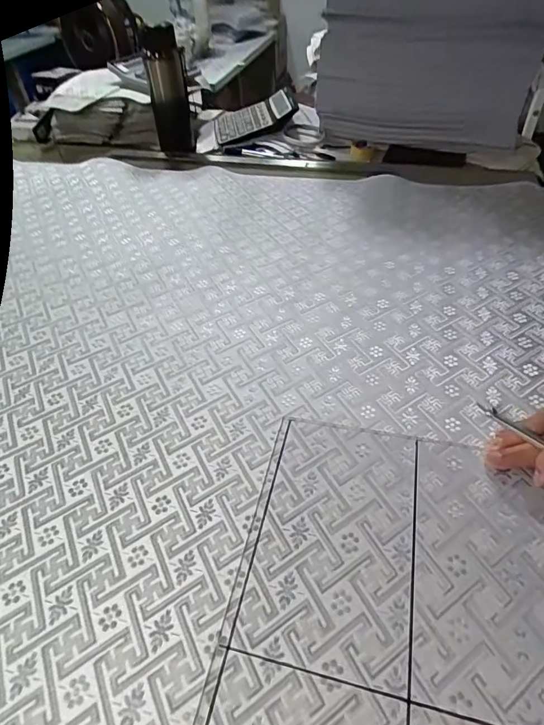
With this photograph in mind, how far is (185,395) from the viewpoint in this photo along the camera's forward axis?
476mm

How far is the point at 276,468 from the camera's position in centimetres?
40.6

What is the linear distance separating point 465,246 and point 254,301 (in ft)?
1.110

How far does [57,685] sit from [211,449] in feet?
0.680

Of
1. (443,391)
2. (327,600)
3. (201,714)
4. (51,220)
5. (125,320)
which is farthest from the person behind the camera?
(51,220)

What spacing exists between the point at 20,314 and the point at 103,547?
1.214 ft

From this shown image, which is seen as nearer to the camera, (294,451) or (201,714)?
(201,714)

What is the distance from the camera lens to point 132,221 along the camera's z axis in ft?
2.462

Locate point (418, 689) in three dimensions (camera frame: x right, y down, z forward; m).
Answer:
(0.098, 0.218, 0.289)

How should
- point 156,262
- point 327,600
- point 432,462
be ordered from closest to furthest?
point 327,600
point 432,462
point 156,262

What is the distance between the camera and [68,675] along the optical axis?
0.993 ft

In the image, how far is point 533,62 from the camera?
2.713 ft

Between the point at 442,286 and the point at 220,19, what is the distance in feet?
8.088

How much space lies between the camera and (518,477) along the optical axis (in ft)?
1.282

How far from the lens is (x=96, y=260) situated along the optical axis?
0.671 m

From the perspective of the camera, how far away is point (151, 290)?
0.609 meters

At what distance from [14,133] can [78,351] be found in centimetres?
87.1

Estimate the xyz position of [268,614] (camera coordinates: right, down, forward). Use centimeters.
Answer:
(-0.2, 18.8, 32.4)

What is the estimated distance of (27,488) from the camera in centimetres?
40.6

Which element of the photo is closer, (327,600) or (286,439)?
(327,600)

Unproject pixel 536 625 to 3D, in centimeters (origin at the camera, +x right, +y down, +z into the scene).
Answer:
(19.1, 19.0, 31.3)

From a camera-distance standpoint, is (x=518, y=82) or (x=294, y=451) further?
(x=518, y=82)

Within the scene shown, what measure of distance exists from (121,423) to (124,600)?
174 mm
